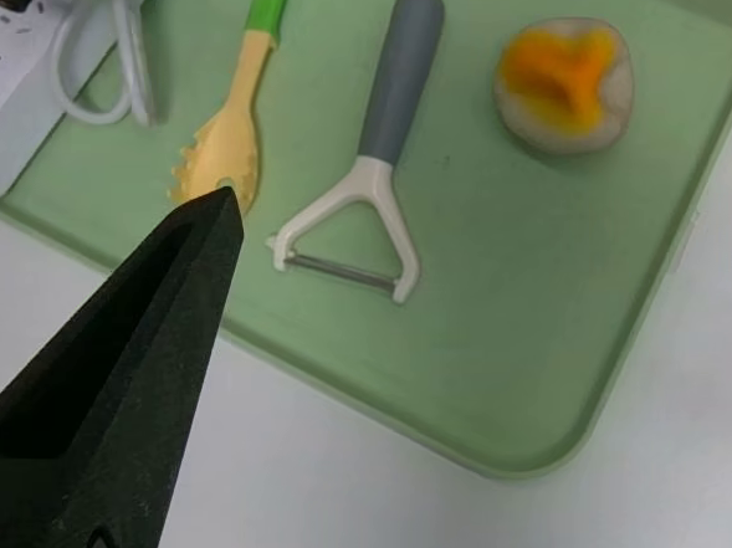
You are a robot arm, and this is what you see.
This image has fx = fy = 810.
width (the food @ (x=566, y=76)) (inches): 2.3
